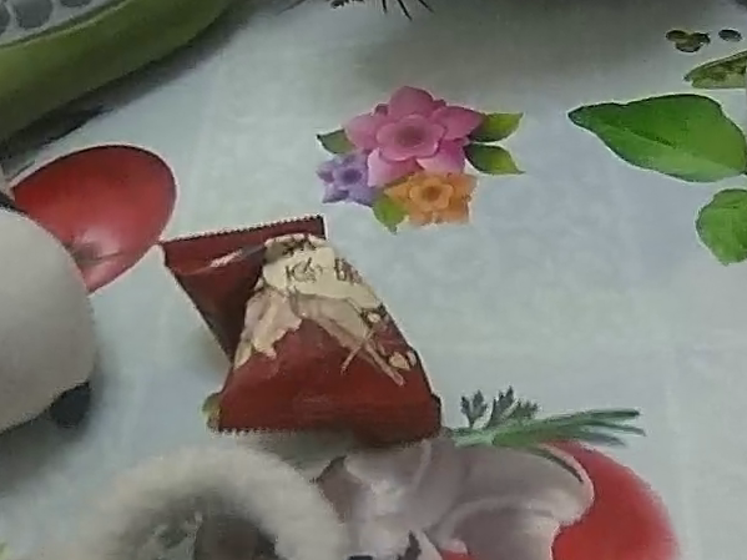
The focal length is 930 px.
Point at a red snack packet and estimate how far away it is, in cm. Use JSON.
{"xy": [318, 357], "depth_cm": 20.2}
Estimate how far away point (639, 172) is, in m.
0.247
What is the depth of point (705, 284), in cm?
22.0
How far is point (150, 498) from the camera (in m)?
0.170
